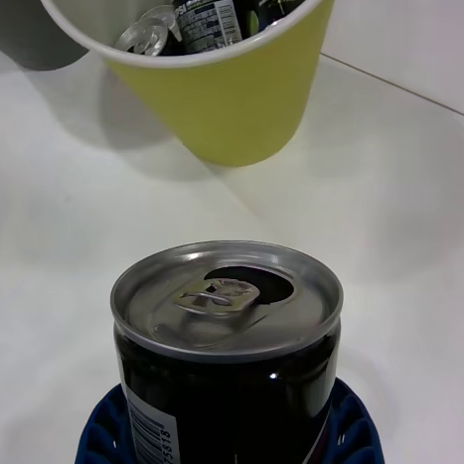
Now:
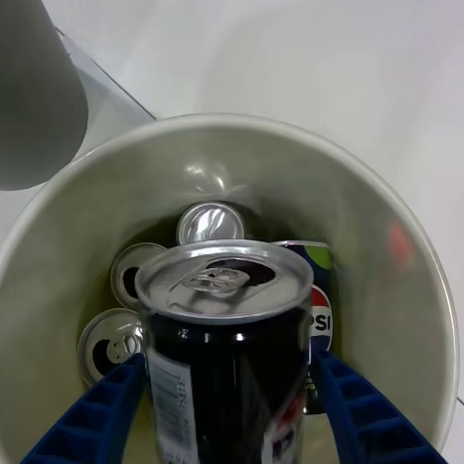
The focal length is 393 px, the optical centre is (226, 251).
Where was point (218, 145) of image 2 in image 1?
out of view
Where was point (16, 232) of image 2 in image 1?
out of view
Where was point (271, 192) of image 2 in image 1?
out of view
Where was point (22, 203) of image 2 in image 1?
[71, 76]
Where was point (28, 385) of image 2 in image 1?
[69, 8]
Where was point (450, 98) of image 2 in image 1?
out of view
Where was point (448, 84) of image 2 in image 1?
out of view
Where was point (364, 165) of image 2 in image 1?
out of view
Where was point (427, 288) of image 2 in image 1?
out of view
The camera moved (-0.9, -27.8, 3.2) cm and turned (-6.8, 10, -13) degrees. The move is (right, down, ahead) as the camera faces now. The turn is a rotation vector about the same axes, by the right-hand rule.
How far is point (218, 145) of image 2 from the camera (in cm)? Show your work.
In image 1: out of view, so can't triangulate
Depth by eye ≈ 19.2 cm
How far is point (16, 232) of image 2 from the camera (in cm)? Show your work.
In image 1: out of view, so can't triangulate
Depth by eye ≈ 16.6 cm
